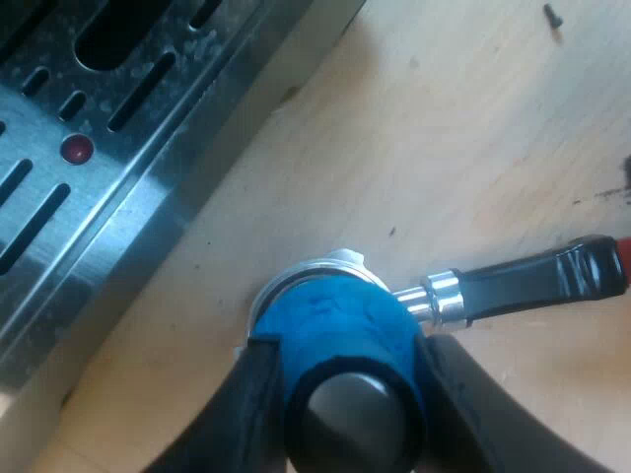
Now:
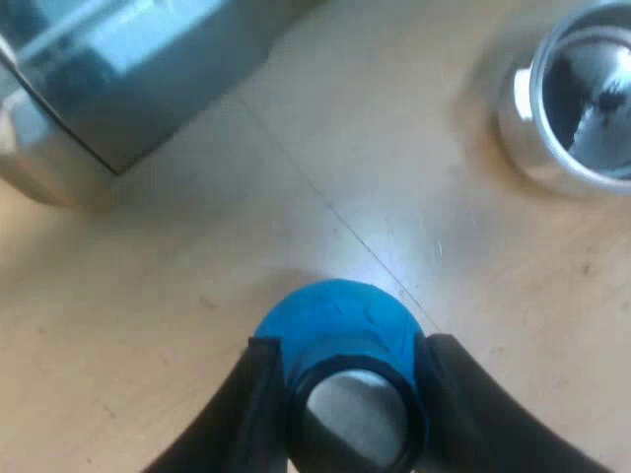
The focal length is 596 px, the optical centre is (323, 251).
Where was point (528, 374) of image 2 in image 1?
out of view
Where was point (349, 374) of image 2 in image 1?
moved
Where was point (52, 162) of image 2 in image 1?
out of view
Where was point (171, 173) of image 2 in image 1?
out of view
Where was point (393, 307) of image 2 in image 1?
moved
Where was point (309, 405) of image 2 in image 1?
moved
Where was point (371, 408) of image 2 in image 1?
moved
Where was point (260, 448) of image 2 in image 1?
on the gripper
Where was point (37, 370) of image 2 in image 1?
out of view
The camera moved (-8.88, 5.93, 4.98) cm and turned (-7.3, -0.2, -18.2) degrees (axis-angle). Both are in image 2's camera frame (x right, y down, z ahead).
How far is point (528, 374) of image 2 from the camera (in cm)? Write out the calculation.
Same point in image 1: out of view, so can't triangulate
Depth ≈ 20.6 cm
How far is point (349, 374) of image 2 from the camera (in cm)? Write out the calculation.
Same point in image 1: it moved, so can't triangulate
Depth ≈ 10.7 cm
